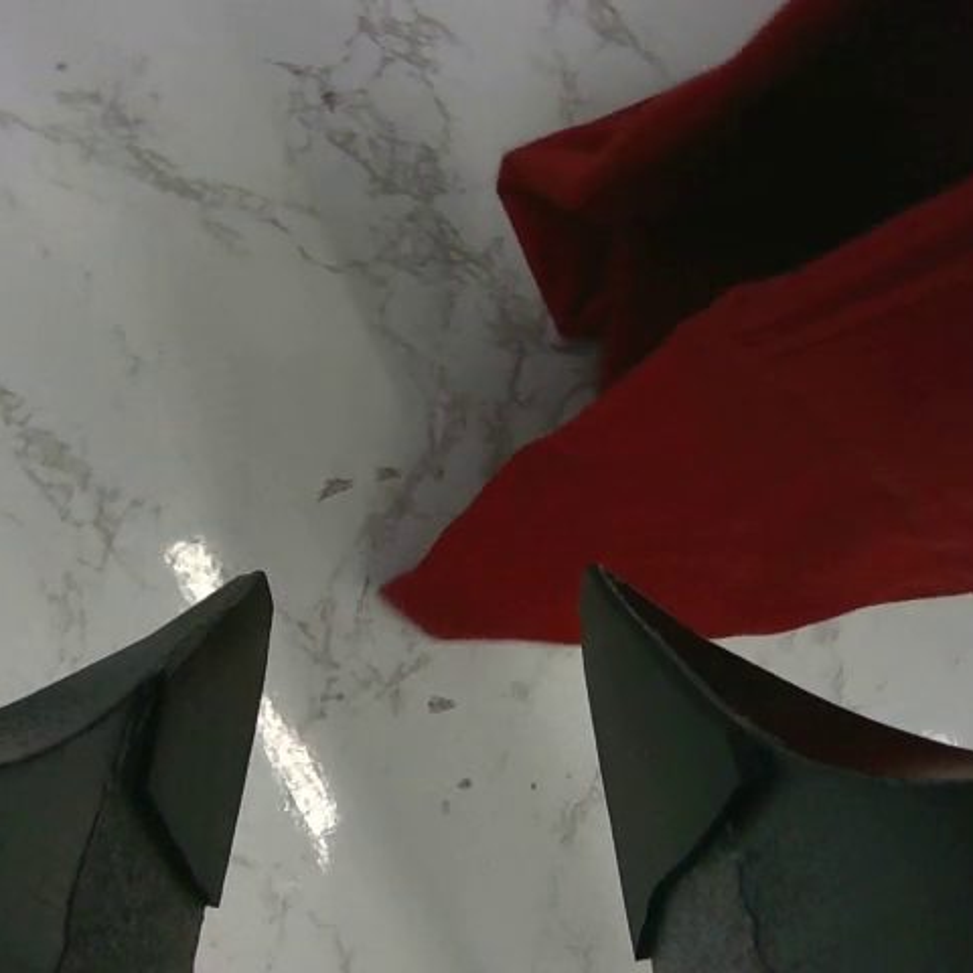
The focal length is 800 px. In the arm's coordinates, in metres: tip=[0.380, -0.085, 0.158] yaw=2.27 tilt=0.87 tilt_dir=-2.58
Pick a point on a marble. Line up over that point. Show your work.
Marble: pixel (155, 303)
Where the gripper would land: (365, 534)
Gap right in the image ≈ -0.072 m
Gap up in the image ≈ 0.082 m
Image right, in the arm's axes = (cos(yaw), sin(yaw)) = (cos(2.27), sin(2.27)) = (-0.644, 0.765)
Image up, in the arm's axes = (-sin(yaw), cos(yaw)) = (-0.765, -0.644)
Move = gap right * image right + gap up * image up = -0.072 * (-0.644, 0.765) + 0.082 * (-0.765, -0.644) = (-0.016, -0.108) m
Target = tip + move = (0.380, -0.085) + (-0.016, -0.108) = (0.364, -0.193) m
Distance to move = sqrt((-0.016)^2 + (-0.108)^2) = 0.109 m
Lined up to begin with (within 0.02 m)? 0.109 >= 0.02, so no
